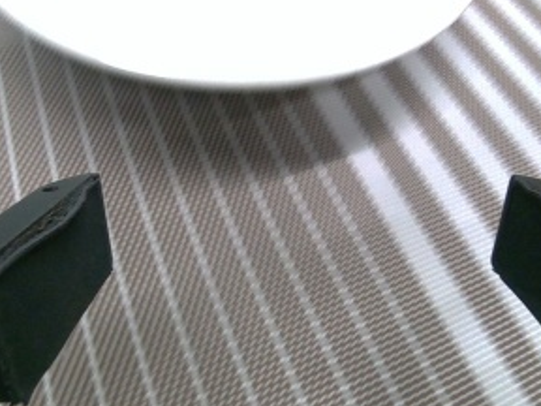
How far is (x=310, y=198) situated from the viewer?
0.476 ft

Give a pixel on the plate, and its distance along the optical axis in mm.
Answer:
[235, 17], 178 mm

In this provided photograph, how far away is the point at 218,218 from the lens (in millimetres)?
139

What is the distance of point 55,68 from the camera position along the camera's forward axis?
0.541 feet

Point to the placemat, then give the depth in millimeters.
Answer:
(271, 279), 131 millimeters

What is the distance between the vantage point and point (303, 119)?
0.161 meters

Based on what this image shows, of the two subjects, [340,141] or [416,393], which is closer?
[416,393]

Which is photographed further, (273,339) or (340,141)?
(340,141)

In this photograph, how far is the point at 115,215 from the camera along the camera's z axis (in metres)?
0.138

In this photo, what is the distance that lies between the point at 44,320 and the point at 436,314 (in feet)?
0.360

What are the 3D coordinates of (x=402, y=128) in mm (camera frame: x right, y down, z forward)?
(53, -30, 161)

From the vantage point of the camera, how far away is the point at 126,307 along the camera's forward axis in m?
0.125

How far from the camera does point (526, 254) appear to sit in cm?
8.2

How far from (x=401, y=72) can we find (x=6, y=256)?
0.162 meters

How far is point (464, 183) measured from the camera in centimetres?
15.1

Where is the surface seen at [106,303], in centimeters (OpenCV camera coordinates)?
(-5.0, 3.1, 12.5)

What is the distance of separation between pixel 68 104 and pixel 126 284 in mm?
78

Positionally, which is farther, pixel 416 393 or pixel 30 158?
pixel 30 158

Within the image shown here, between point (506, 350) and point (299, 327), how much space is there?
2.53 inches
